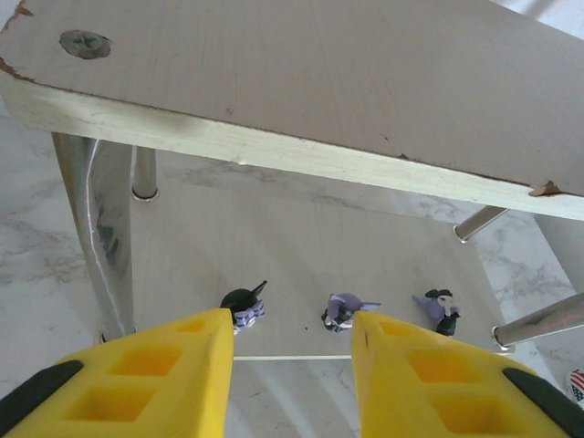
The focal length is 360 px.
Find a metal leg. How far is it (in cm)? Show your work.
Pixel: (564, 315)
Edge pixels: (537, 311), (546, 334)
Size in pixels = sqrt((546 - 537)**2 + (334 - 311)**2) = 25 px
Physical size ~ 2.7 cm
Distance = focal length * physical size / size in pixels = 360 * 2.7 / 25 = 38.9 cm
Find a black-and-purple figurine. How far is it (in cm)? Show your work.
Pixel: (439, 305)
Edge pixels: (429, 291), (455, 328)
Size in pixels = sqrt((455 - 429)**2 + (328 - 291)**2) = 45 px
Physical size ~ 5.1 cm
Distance = focal length * physical size / size in pixels = 360 * 5.1 / 45 = 40.8 cm
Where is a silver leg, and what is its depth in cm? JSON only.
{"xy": [96, 166], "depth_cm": 12.4}
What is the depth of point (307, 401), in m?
0.404
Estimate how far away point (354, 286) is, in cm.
43.3
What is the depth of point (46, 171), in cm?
44.3
